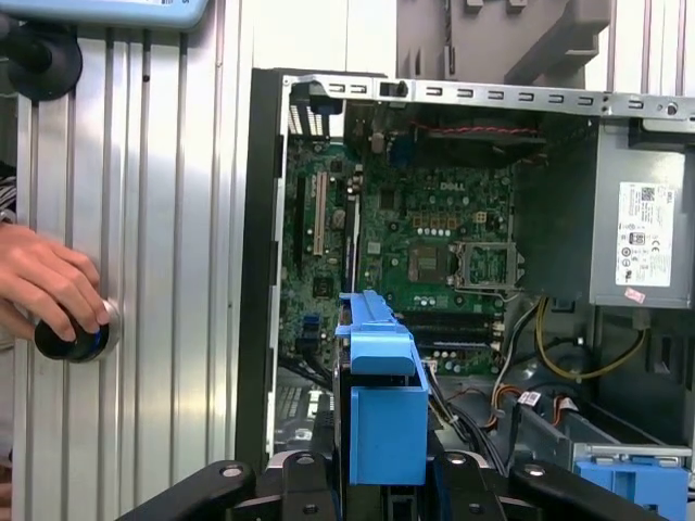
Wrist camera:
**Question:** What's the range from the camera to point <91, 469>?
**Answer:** 47.4 cm

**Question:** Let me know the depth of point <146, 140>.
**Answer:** 47.3 cm

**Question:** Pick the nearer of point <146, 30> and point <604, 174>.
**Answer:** point <604, 174>

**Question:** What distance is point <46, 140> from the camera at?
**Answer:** 46.9 cm

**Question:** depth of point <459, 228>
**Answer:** 46.0 cm

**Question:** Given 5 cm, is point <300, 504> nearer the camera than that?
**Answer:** nope

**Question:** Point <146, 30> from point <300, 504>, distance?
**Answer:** 53.1 cm

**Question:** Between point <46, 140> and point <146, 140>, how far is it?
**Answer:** 11.0 cm

